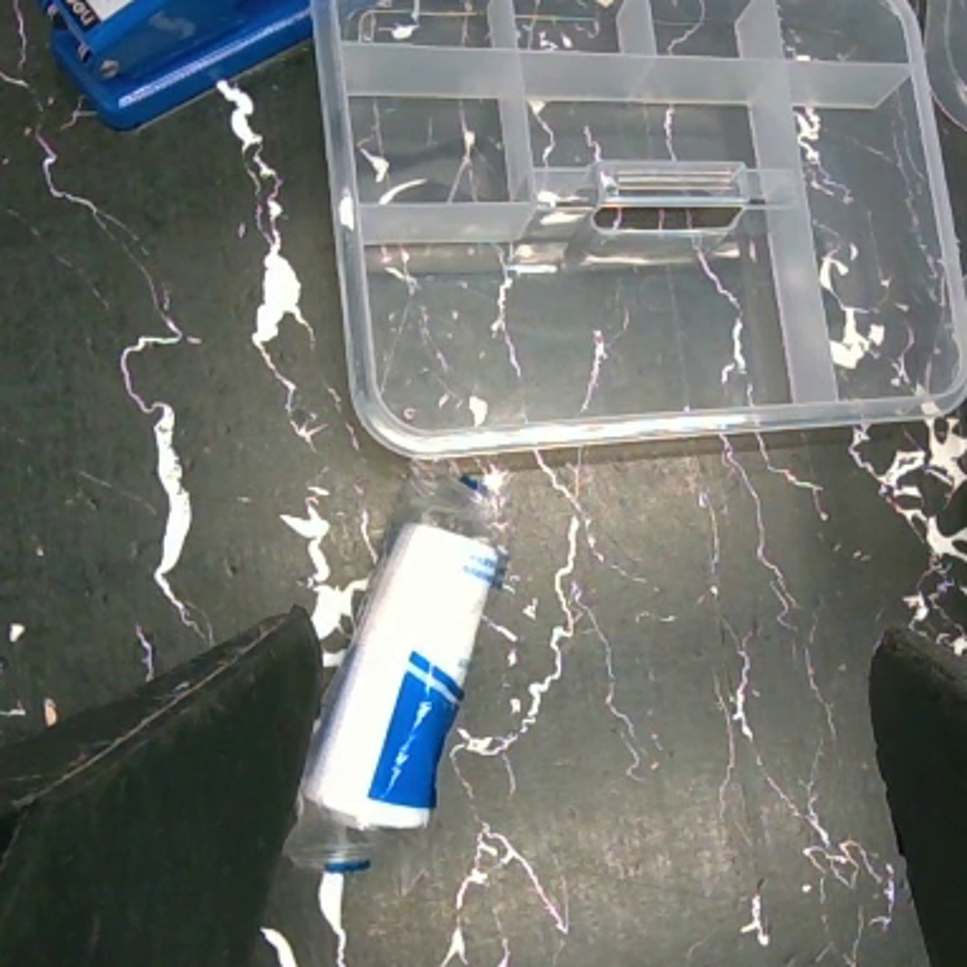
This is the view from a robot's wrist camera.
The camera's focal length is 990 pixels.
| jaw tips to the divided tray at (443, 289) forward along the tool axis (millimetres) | 173 |
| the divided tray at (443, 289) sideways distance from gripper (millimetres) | 49 left |
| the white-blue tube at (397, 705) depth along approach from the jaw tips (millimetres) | 49 |
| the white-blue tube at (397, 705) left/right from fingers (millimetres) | 52 left |
